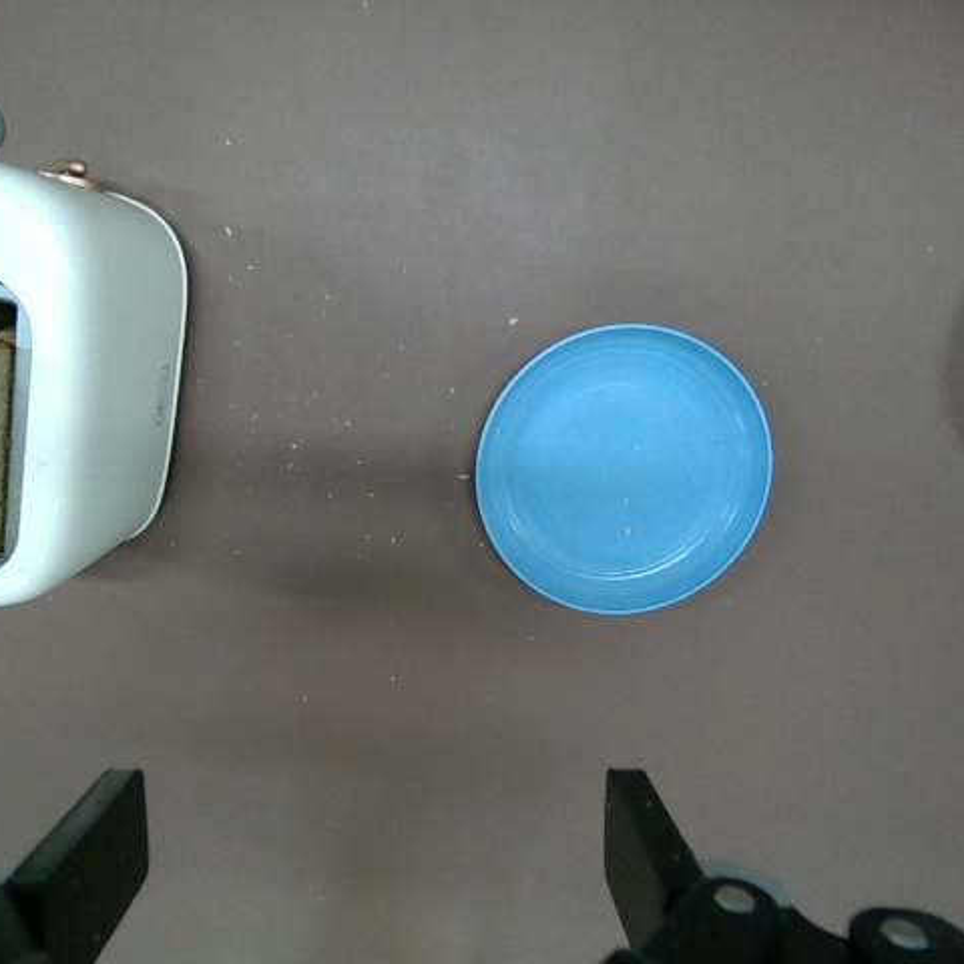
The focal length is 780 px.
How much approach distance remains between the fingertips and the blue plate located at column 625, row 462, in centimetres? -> 37.9
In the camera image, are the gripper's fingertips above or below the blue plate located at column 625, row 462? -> below
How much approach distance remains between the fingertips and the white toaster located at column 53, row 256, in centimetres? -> 21.0
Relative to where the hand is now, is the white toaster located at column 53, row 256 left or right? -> left
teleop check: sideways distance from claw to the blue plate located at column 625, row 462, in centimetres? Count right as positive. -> 14.5
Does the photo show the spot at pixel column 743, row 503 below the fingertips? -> no
